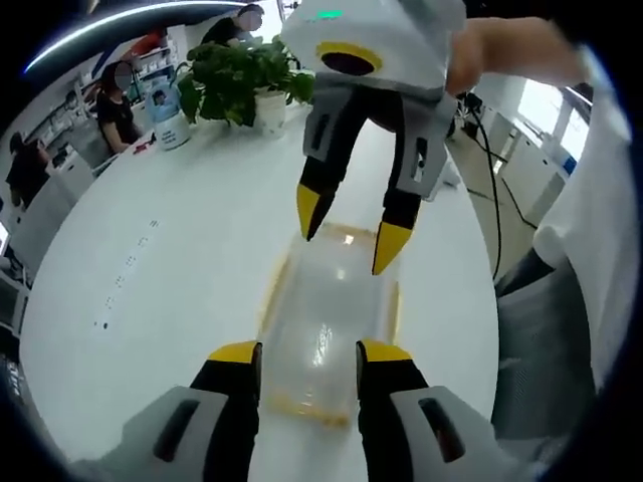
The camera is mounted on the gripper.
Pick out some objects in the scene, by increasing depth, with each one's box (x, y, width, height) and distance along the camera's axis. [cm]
- clear plastic tray: [259, 224, 140, 205], 24.6 cm
- green potted plant: [178, 37, 135, 90], 33.6 cm

